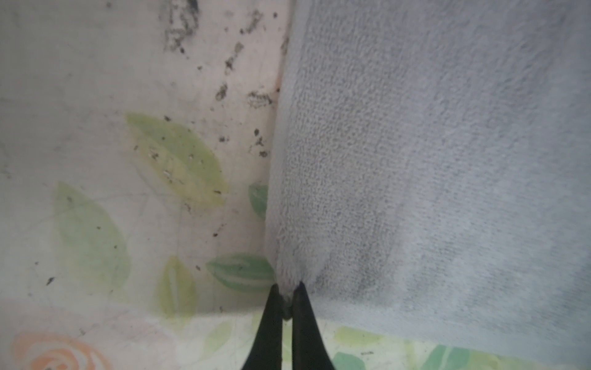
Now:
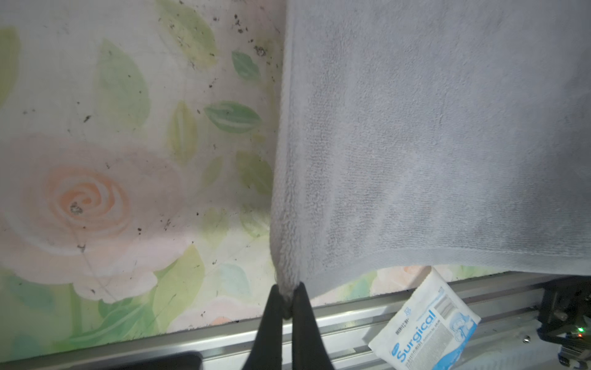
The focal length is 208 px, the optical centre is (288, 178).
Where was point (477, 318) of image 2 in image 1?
out of view
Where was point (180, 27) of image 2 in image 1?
[167, 156]
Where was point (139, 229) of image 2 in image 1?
out of view
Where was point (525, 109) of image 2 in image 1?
out of view
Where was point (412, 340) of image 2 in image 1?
out of view
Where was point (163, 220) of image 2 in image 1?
out of view
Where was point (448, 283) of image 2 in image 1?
out of view
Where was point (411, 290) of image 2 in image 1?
out of view
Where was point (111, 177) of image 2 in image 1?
[89, 344]
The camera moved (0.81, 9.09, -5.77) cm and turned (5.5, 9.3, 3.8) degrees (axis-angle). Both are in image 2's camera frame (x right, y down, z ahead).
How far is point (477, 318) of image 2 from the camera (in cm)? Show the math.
Match in image 1: out of view, so can't triangulate
Depth by eye ≈ 23.1 cm
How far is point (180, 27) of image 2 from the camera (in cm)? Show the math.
Match in image 1: (167, 156)
Lens distortion: small, but non-square pixels can throw off triangulation
Depth by eye ≈ 13.0 cm
